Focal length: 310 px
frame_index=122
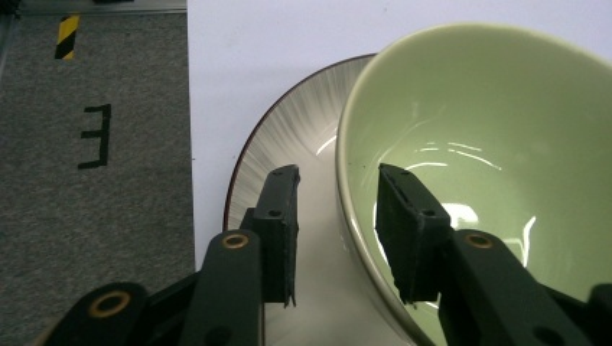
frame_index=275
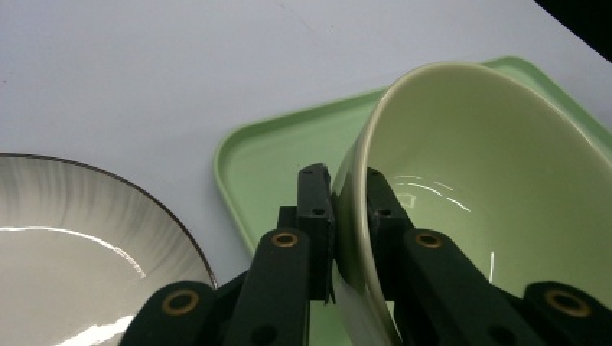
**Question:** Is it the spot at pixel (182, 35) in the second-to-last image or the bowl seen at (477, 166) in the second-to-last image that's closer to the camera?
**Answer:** the bowl seen at (477, 166) in the second-to-last image

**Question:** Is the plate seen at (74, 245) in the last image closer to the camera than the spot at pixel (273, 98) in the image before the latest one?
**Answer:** yes

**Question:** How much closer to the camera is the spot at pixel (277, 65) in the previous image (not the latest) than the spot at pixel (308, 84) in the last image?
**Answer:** 0.066 metres

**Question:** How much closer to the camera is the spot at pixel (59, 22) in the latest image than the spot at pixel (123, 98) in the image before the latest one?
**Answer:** 0.681 metres

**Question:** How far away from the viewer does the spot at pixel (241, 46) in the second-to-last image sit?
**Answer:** 0.192 metres

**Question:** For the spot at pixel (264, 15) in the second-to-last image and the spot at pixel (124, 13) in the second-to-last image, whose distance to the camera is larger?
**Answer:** the spot at pixel (124, 13) in the second-to-last image

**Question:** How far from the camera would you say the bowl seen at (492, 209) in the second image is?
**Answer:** 0.131 metres

